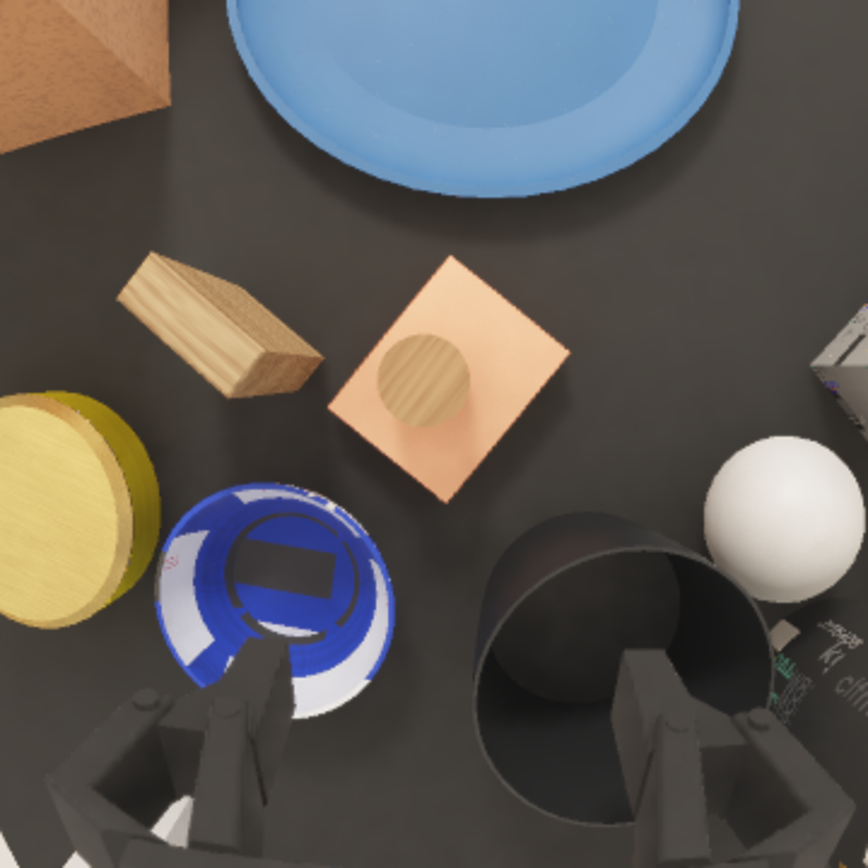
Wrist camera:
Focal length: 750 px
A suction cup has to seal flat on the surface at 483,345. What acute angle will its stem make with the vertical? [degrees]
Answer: 0
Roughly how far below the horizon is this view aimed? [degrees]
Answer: 85
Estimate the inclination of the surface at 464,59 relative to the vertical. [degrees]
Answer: 90
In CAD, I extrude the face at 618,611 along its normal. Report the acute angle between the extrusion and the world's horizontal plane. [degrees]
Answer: 90
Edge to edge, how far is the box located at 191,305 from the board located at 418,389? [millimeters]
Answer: 14
